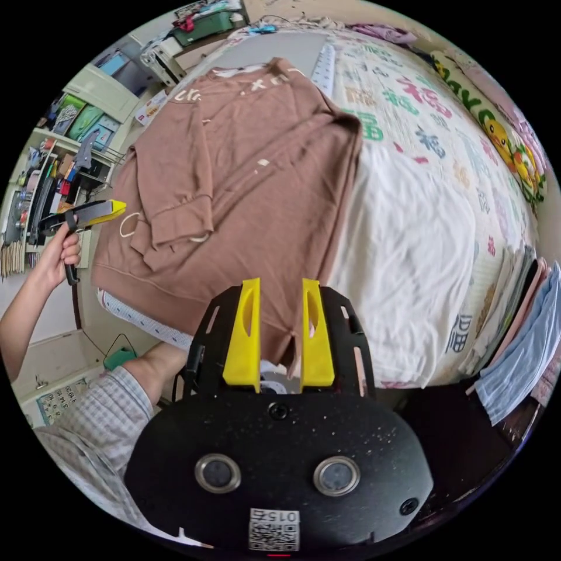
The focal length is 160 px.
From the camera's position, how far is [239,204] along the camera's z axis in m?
0.27

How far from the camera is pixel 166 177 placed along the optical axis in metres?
0.28

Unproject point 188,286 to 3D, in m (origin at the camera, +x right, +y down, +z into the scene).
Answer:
(-0.186, 0.001, 0.301)

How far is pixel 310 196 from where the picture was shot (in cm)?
26.6

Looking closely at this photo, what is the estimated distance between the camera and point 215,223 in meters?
0.28

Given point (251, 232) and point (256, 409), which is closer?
point (256, 409)

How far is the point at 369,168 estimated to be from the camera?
226 millimetres

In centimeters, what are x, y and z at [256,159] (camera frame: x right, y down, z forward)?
(-4.6, -24.2, 25.8)

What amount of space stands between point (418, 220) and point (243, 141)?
1.242 ft

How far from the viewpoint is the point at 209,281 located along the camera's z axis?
29.7cm

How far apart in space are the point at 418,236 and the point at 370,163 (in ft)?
0.53

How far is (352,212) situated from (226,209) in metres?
0.23

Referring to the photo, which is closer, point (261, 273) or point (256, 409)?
point (256, 409)

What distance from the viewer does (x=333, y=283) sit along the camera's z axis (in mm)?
281

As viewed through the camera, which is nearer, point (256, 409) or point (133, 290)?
point (256, 409)

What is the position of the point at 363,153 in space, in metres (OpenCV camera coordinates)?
(0.157, -0.249, 0.222)

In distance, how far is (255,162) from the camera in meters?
0.26

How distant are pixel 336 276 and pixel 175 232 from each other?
32.7 centimetres

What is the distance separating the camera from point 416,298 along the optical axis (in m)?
0.25

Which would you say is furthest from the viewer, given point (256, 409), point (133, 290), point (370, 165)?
point (133, 290)

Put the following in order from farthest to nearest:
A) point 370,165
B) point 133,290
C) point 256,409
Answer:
point 133,290 → point 370,165 → point 256,409

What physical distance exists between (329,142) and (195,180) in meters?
0.29

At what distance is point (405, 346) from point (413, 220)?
250mm
